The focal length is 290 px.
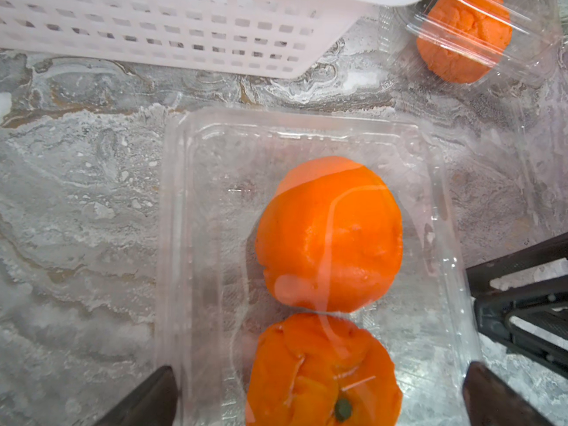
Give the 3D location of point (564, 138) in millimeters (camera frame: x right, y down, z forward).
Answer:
(284, -71, 262)

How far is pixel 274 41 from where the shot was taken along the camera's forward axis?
15.9 centimetres

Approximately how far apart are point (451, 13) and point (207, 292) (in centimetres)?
24.2

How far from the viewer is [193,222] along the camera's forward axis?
0.18m

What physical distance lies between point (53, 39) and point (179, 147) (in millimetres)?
74

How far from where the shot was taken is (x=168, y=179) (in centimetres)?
18.2

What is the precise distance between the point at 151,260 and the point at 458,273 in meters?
0.20

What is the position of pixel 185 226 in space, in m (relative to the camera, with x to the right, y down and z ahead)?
(-0.055, 0.007, 0.177)

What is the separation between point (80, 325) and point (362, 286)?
13.8 centimetres

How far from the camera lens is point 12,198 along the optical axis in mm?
166

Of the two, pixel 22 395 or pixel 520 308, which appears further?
pixel 22 395

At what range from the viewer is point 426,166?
0.22 meters

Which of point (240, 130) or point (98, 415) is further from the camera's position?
point (240, 130)

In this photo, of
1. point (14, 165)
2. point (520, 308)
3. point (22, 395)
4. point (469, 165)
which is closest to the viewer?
point (520, 308)

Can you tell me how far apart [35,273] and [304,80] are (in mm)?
189

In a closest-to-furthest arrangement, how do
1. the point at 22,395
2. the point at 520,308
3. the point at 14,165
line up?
the point at 520,308 → the point at 22,395 → the point at 14,165

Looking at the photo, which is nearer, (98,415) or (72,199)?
(98,415)

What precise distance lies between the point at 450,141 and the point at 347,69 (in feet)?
0.34

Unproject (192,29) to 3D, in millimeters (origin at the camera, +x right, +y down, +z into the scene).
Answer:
(-43, -84, 149)

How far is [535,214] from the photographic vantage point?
231mm

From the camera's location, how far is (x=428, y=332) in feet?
0.62

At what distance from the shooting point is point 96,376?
15.3 cm

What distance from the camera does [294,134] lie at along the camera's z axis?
0.20 m
